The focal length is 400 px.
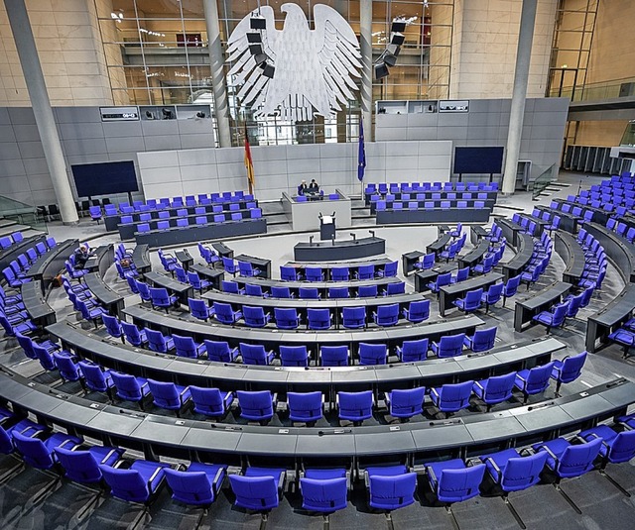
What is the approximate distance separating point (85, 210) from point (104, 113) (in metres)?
5.24

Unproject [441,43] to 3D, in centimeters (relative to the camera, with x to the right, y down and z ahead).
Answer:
(819, -1473, 2678)

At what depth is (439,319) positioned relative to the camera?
1017cm

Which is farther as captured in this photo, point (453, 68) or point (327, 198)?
point (453, 68)

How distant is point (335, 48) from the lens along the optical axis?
21625 millimetres

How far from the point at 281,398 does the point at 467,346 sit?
3919 mm

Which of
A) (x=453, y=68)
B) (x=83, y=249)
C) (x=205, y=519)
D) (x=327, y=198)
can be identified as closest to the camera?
(x=205, y=519)

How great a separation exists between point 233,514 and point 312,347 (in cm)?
343

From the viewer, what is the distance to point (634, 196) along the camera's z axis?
1731cm

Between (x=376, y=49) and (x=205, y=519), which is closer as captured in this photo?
(x=205, y=519)

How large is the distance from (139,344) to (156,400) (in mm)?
2531

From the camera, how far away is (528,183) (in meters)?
25.6

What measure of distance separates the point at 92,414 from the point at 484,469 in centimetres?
502

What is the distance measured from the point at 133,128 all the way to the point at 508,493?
23.0m

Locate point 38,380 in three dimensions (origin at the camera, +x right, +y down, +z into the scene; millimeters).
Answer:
(-5518, 2294, 7984)

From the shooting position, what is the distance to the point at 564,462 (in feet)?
15.8

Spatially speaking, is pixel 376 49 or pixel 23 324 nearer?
pixel 23 324

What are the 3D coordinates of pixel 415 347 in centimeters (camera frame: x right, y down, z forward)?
(181, 153, 749)

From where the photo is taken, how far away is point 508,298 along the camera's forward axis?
37.3ft

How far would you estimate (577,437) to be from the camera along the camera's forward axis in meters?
5.35

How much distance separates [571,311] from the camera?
9.25 m

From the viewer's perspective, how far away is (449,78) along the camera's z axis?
26328 millimetres

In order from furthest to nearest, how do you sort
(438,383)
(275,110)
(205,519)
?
(275,110)
(438,383)
(205,519)
